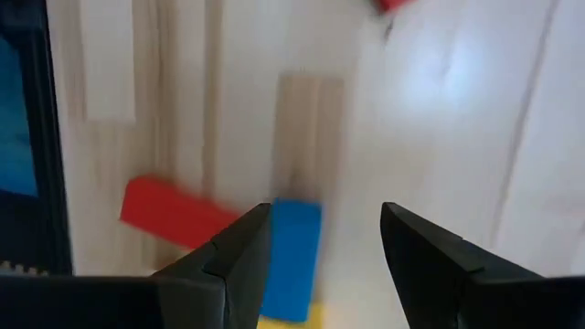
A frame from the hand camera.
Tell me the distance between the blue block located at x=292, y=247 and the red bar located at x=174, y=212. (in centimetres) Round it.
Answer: 8 centimetres
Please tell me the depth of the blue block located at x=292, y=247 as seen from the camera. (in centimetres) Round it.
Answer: 15 centimetres
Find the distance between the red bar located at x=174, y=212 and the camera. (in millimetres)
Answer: 175 millimetres
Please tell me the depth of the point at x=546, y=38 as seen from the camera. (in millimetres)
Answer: 143 millimetres
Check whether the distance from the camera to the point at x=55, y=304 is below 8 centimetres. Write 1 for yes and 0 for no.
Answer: 1
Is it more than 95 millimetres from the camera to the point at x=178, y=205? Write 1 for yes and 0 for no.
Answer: 1
